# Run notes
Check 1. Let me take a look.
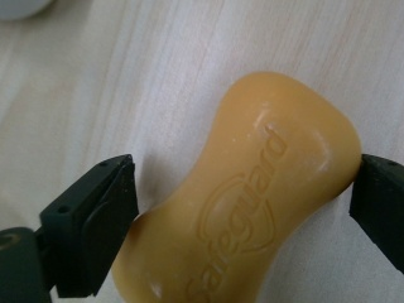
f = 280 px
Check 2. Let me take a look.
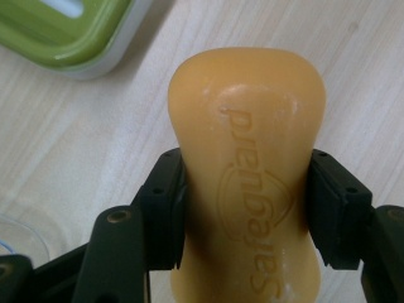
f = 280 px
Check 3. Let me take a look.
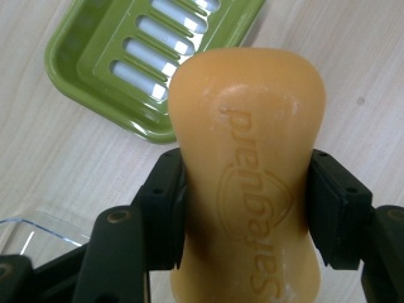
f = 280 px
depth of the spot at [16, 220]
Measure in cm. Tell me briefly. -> Approximately 19.3 cm.
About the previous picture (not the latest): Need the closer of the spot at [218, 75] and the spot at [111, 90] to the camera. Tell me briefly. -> The spot at [218, 75], it seems.
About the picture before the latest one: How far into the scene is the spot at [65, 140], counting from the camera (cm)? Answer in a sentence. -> The depth is 14.8 cm.
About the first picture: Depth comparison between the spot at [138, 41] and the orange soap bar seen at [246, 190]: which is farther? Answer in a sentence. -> The spot at [138, 41] is the farther one.
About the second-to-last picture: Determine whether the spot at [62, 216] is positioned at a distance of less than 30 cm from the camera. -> Yes.
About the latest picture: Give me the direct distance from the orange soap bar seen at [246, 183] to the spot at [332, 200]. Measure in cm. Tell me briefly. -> Best guess: 2.4 cm.
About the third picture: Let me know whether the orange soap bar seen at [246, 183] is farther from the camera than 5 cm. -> Yes.
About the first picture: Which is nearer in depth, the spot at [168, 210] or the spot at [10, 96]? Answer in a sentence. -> It's the spot at [168, 210].
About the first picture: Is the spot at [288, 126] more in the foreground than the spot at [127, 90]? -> Yes.
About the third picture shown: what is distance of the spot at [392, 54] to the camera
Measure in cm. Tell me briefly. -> Depth: 20.0 cm.
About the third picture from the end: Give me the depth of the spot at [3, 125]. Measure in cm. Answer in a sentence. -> It's 11.8 cm away.
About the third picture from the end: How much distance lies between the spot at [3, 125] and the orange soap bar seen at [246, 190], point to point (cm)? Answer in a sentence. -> The distance is about 10.7 cm.
